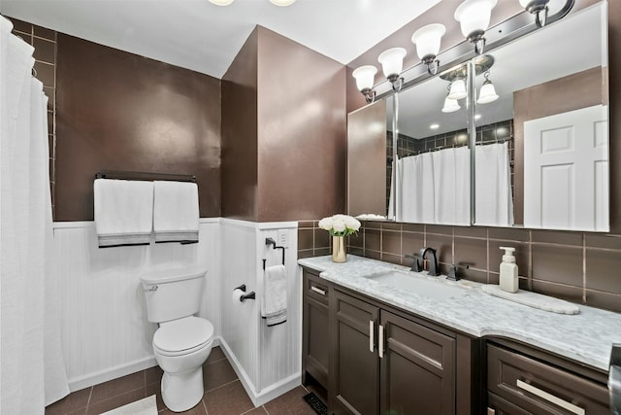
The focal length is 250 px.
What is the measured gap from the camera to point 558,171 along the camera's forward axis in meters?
1.06

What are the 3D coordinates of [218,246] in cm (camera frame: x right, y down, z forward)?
(-86, 36, 235)

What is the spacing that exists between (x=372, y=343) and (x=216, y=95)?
7.89 feet

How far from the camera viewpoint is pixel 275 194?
1757 millimetres

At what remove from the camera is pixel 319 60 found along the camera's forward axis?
2020 millimetres

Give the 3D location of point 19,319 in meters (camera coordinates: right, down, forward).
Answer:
(-1.05, 0.40, 0.90)

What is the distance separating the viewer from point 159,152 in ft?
6.93

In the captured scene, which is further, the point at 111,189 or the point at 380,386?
the point at 111,189

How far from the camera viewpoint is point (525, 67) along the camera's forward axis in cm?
116

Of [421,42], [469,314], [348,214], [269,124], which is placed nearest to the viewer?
[469,314]

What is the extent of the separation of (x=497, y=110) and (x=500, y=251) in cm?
70

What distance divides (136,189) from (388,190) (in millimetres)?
1866

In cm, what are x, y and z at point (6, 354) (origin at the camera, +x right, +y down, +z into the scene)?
(-101, 49, 83)

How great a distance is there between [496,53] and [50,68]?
2.77m

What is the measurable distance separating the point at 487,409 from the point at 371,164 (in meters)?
1.48

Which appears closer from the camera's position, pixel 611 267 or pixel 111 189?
pixel 611 267

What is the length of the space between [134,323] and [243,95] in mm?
1978

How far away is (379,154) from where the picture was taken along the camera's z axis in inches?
73.3

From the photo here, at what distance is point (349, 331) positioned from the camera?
1370mm

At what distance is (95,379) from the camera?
183 cm

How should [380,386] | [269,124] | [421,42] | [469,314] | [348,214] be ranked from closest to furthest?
[469,314], [380,386], [421,42], [269,124], [348,214]

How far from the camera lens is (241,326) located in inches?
75.1

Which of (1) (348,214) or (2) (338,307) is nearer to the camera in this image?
(2) (338,307)
